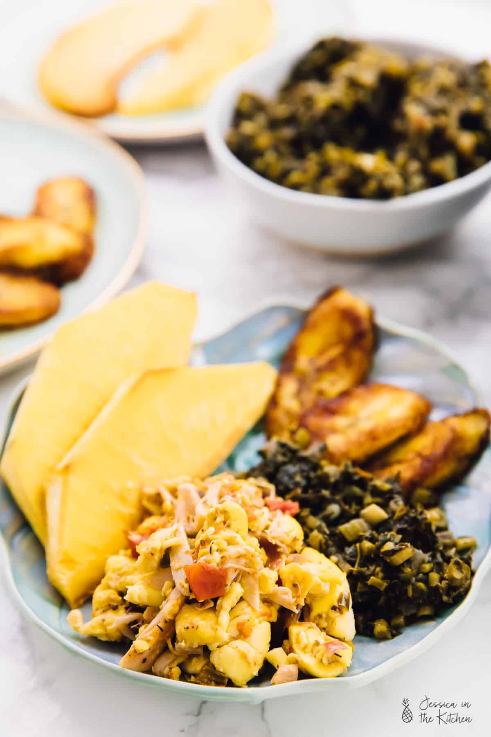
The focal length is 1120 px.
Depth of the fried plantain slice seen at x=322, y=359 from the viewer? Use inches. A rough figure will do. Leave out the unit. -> 22
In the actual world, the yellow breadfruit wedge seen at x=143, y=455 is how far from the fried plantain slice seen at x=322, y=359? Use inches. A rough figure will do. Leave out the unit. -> 5
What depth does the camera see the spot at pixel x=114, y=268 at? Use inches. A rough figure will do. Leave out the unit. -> 25
